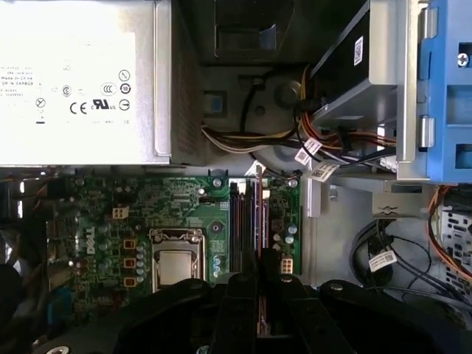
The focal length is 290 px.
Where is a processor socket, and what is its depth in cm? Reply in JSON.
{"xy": [178, 247], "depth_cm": 27.7}
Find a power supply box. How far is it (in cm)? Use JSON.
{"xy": [100, 81], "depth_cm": 13.4}
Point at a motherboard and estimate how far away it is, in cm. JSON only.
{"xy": [135, 235], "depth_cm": 28.1}
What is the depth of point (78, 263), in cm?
28.1
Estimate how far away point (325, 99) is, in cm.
20.4
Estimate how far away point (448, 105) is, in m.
0.13
